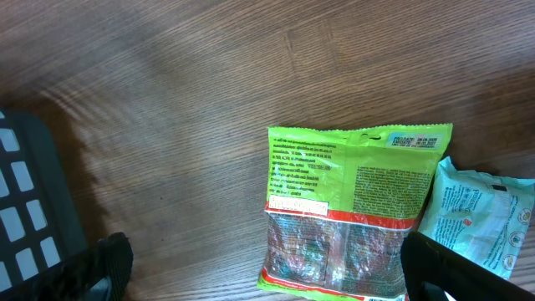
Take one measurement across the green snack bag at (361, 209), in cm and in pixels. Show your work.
Actual size ≈ 12.3 cm
Edges: (266, 203), (417, 214)
Size in pixels = √((417 - 266)² + (214 - 203)²) = 151 px
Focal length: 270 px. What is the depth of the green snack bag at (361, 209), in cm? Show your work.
Depth = focal length · actual size / size in pixels = 270 · 12.3 / 151 = 22.0 cm
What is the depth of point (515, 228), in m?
0.205
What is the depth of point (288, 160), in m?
0.228
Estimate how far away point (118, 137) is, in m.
0.276
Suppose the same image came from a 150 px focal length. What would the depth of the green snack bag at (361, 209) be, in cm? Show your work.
Depth = focal length · actual size / size in pixels = 150 · 12.3 / 151 = 12.2 cm
